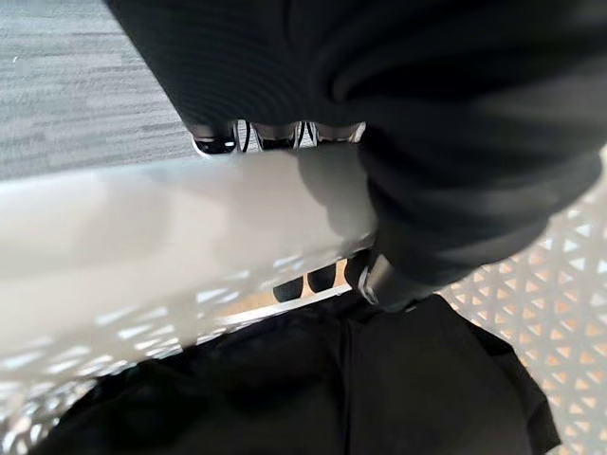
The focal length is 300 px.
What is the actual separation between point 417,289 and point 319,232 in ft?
0.116

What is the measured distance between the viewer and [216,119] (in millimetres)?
81

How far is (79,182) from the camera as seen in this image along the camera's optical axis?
0.068m

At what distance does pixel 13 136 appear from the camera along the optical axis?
24.26 inches

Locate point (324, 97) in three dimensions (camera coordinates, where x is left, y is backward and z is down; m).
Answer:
(-0.003, -0.064, -0.032)

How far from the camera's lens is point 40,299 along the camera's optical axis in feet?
0.204

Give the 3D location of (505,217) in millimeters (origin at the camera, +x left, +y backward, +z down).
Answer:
(-38, -58, -5)

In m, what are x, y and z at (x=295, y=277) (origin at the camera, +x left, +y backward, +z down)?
(0.005, -0.092, 0.010)

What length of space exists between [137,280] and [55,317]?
1.7 centimetres

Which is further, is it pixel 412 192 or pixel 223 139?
pixel 223 139

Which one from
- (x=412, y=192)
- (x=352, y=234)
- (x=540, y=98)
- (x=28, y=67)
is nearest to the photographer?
(x=540, y=98)

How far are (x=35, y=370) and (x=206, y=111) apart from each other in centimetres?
7.4

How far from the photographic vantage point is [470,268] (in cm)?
7.5

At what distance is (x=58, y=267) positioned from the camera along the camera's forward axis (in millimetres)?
63

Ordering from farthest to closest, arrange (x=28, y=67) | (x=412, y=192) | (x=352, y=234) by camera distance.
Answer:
(x=28, y=67), (x=352, y=234), (x=412, y=192)

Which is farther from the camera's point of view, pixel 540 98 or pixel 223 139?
pixel 223 139

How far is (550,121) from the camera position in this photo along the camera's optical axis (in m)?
0.043

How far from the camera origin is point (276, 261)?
8.1 cm

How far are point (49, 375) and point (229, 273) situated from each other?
2.05 inches

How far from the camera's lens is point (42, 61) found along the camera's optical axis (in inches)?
24.74

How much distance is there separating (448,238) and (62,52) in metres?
0.917

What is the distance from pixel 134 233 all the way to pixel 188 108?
0.114 feet
